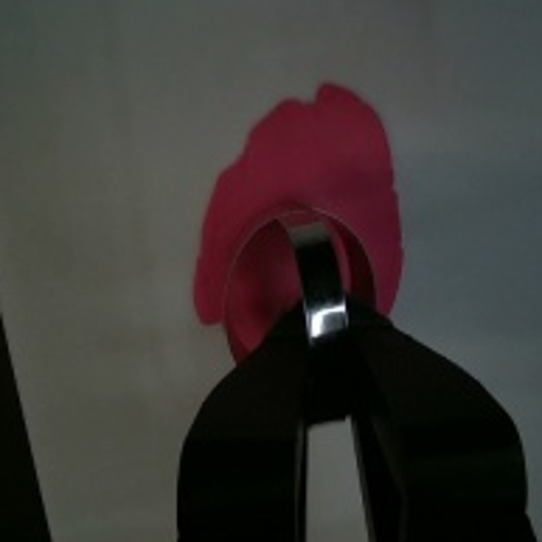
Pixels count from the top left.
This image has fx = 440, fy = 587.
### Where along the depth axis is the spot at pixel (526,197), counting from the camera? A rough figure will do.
9 in

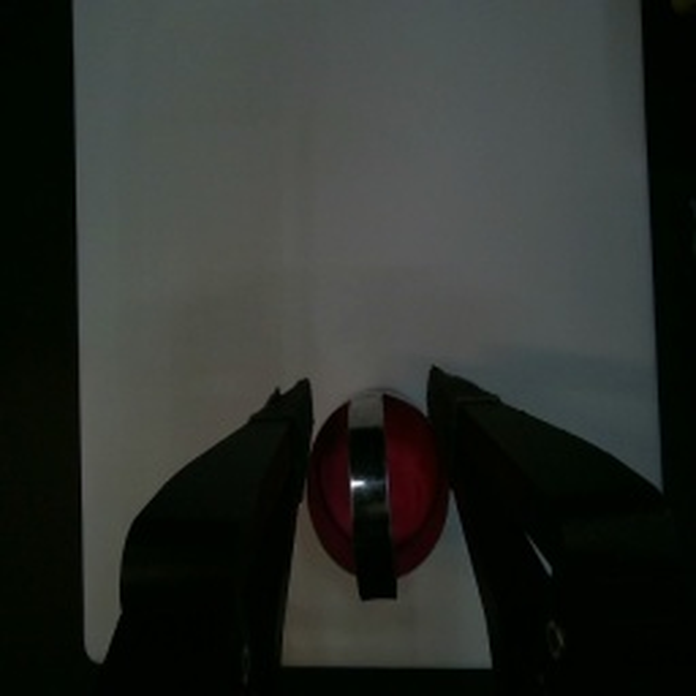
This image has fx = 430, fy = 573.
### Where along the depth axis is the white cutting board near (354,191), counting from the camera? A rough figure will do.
8 in

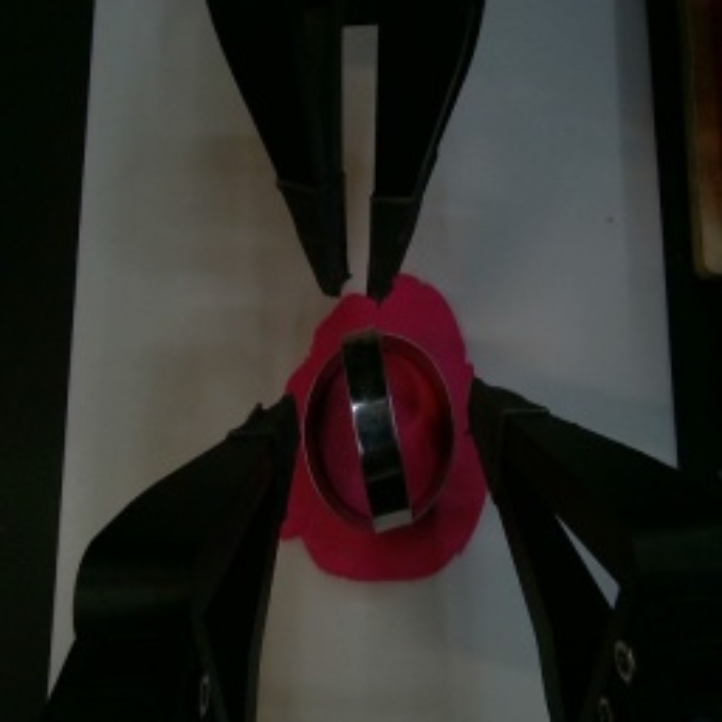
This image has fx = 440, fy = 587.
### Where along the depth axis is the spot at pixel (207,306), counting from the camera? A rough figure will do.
9 in

